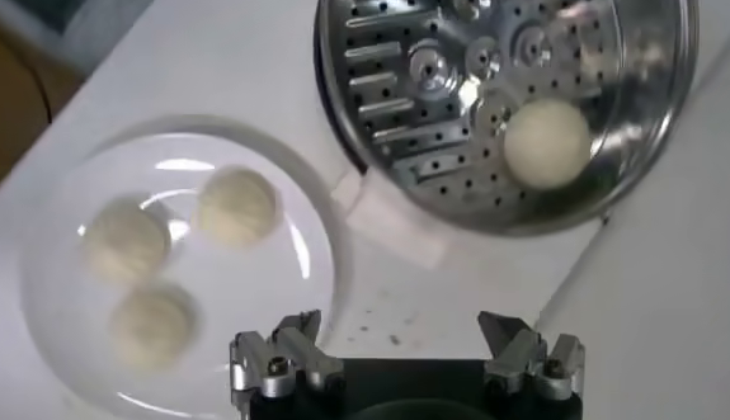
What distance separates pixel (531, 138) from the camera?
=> 345 millimetres
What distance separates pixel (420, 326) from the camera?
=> 510 millimetres
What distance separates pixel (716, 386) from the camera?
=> 556 millimetres
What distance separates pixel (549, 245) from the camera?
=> 536 millimetres
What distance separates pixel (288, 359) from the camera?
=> 159 millimetres
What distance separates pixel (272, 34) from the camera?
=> 480 millimetres
